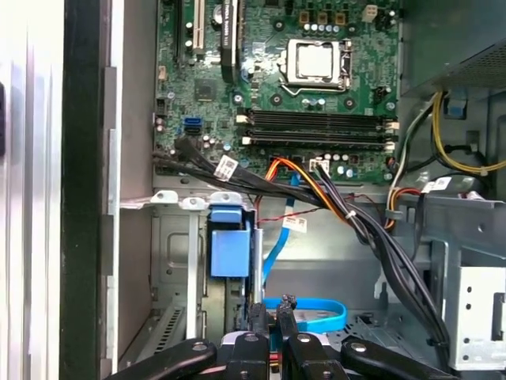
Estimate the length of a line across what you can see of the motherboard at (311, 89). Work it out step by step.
True size ≈ 24.3 cm
Endpoints: (156, 88), (396, 91)
Size in pixels = sqrt((396 - 156)^2 + (91 - 88)^2) = 240 px
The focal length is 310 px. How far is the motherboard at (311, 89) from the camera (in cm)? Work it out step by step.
Depth = focal length * true size / size in pixels = 310 * 24.3 / 240 = 31.4 cm
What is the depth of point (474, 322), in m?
0.179
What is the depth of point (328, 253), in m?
0.340
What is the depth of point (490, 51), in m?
0.218
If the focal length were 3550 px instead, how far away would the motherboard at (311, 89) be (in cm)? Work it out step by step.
Depth = focal length * true size / size in pixels = 3550 * 24.3 / 240 = 359.4 cm
